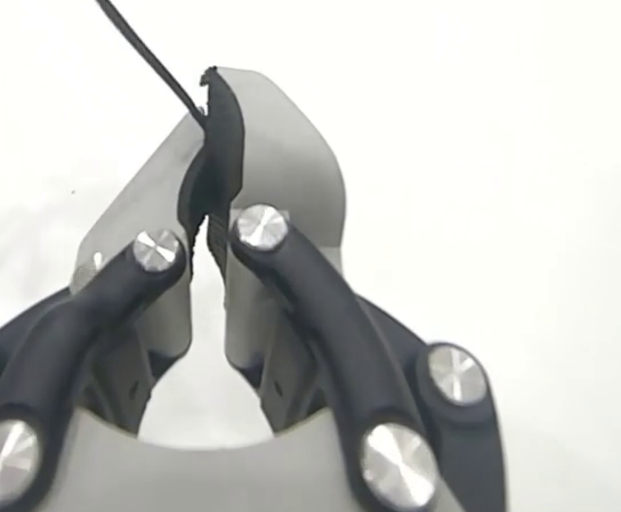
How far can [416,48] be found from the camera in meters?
0.294

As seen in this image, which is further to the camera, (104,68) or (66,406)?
(104,68)

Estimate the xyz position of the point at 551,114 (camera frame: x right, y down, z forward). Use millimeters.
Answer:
(113, -71, 257)

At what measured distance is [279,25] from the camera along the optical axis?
32.4 cm

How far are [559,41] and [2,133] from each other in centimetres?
33.3

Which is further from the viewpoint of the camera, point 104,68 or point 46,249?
point 104,68

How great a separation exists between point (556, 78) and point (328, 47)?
12.1 centimetres

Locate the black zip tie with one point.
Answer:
(124,29)

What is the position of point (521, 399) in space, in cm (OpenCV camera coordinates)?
(6.5, 4.0, 19.7)

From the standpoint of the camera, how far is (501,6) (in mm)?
305

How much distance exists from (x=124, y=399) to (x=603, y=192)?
214mm

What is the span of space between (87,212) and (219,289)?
88 millimetres

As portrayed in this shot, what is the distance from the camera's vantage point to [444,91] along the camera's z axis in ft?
0.897

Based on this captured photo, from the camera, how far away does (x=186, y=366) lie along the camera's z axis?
20.9cm

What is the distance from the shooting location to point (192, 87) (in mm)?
300

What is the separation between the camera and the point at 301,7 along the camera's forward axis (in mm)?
332

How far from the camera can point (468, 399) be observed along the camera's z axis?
0.077 meters
